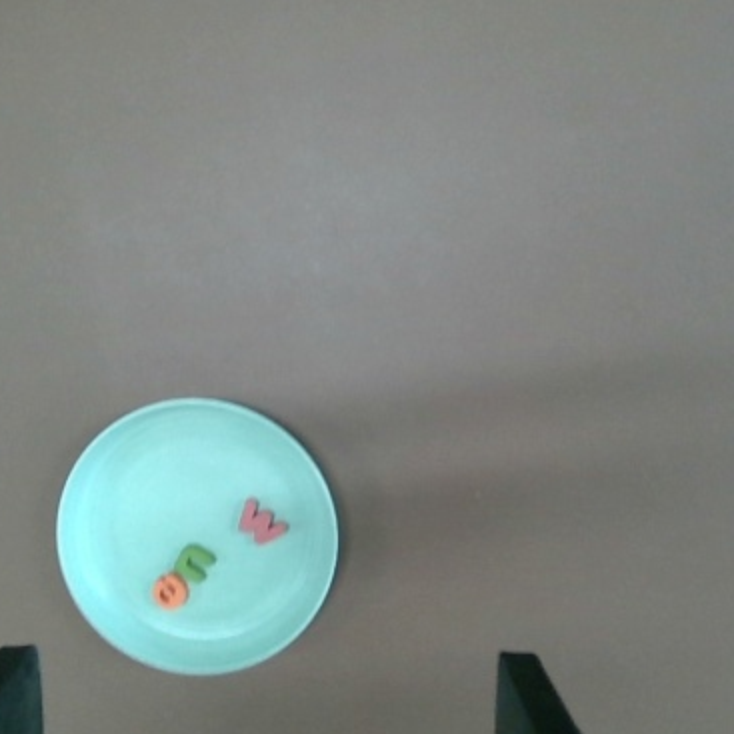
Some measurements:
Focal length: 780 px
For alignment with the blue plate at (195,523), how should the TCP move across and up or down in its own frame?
81 mm left, 86 mm down
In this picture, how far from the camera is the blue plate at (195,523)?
563 mm
